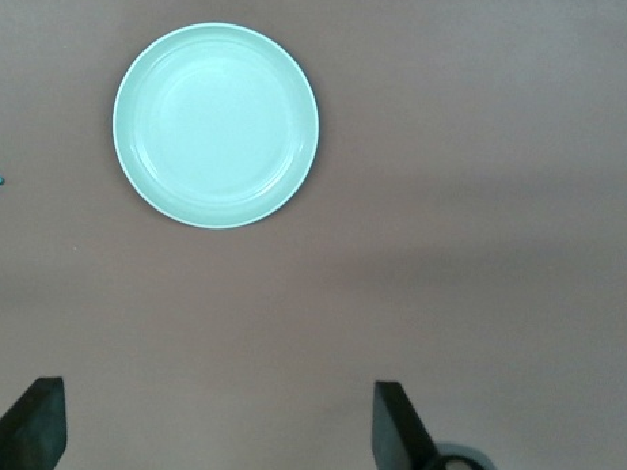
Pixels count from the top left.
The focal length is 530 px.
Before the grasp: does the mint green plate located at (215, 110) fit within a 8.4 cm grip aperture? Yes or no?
no
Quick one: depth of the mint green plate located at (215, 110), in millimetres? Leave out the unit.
524
